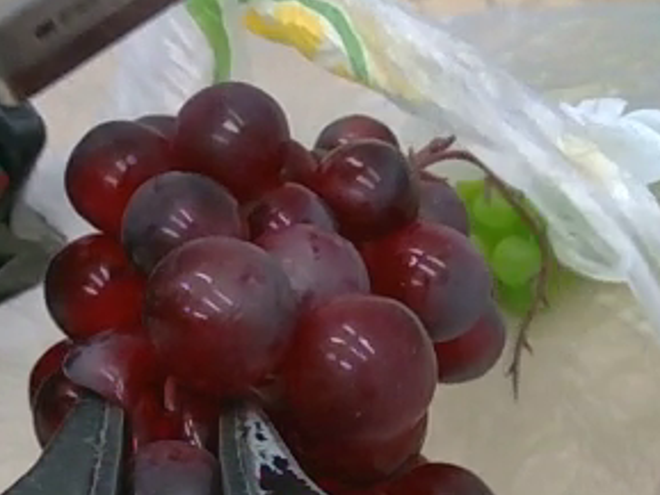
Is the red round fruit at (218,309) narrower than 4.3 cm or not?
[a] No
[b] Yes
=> b
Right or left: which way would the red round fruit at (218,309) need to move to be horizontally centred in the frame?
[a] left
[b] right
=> b
